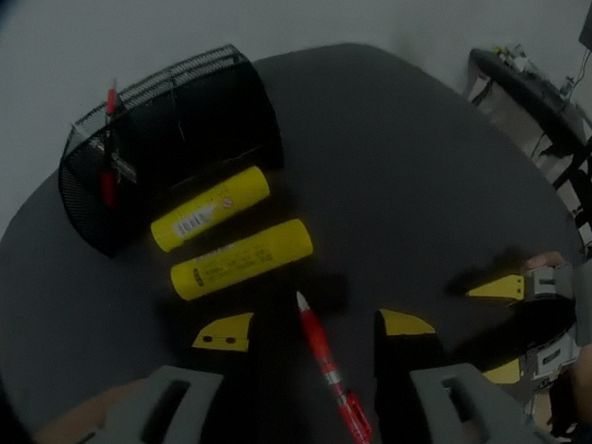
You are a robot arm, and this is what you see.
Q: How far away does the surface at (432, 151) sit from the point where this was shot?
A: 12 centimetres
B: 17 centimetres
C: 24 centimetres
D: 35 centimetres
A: C
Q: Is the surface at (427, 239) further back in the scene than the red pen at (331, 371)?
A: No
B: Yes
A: B
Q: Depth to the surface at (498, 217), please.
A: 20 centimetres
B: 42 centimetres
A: A
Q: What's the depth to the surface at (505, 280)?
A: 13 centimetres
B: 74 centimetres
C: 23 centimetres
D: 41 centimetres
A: A
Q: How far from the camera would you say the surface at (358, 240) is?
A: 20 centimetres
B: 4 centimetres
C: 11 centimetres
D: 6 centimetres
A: A
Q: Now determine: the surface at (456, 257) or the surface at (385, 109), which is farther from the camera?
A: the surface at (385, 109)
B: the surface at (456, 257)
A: A
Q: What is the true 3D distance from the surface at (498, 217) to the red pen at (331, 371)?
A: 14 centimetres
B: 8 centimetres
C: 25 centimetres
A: C
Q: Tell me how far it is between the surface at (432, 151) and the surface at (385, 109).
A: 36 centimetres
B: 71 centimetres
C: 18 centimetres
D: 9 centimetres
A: D
